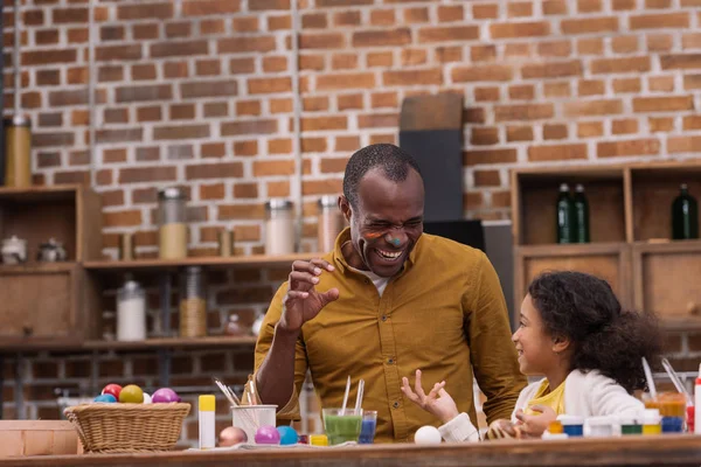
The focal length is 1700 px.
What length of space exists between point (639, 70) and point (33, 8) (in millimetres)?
2525

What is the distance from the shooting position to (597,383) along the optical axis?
3.41 metres

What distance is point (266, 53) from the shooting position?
689 cm

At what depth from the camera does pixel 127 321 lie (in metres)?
6.52

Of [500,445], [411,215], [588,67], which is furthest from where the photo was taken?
[588,67]

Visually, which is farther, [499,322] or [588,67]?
[588,67]

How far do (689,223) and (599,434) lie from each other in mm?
3714

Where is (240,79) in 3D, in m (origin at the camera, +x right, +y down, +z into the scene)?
(-0.45, -0.62, 6.90)

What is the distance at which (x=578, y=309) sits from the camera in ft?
12.3

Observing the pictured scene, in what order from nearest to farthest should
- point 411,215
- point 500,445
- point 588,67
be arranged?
point 500,445 → point 411,215 → point 588,67

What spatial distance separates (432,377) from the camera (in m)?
3.88

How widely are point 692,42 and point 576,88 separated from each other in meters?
0.48

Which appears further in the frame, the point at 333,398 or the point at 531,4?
the point at 531,4

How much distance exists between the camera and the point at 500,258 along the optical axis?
624 cm

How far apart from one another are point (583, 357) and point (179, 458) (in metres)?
1.17

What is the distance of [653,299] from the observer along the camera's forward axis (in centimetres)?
604

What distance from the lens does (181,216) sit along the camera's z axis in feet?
21.8

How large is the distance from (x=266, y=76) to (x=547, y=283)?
3.21 m

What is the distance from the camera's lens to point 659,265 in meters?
6.08

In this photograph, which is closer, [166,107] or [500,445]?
[500,445]

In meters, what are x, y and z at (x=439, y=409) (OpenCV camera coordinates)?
(0.17, 0.34, 3.26)

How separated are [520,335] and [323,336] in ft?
1.50

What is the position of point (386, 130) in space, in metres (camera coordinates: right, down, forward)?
(0.14, -0.41, 6.72)
